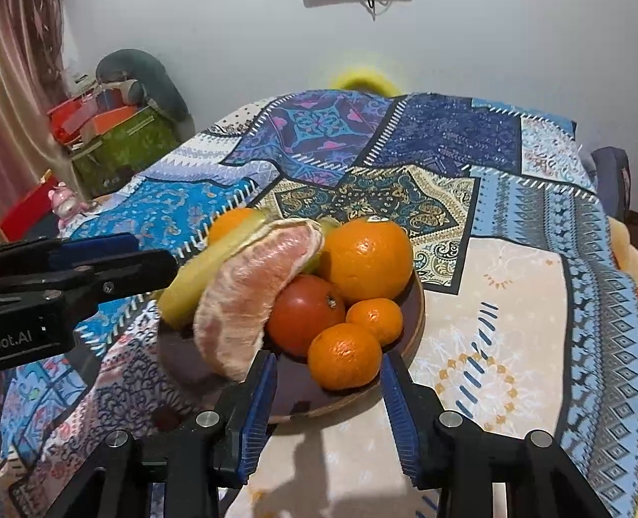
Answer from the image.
Operator: From the camera, how far is the spot at <172, 405> in inches? Number only.
Robot: 7.2
Operator: Check whether the distance from the camera to the spot at <359, 450> exceeds 2.6 inches.
Robot: Yes
Operator: How far is the grey plush toy at <144, 78> away from the red tomato at <305, 315> in inches? Number only.
Robot: 62.1
Operator: As seen in the photo, which lies farther from the camera: the grey plush toy at <144, 78> or the red tomato at <305, 315>?
Robot: grey plush toy
Operator: So how far away from us is the tangerine at <344, 356> in this picture in inches? Number only.
Robot: 5.6
Operator: Which has more distance from the camera: the spot at <243, 472> or the spot at <226, 341>?
Robot: spot at <226, 341>
Operator: Give me the depth of the brown plate at <412, 324>. (Unit: inches) Number only.
Robot: 7.1
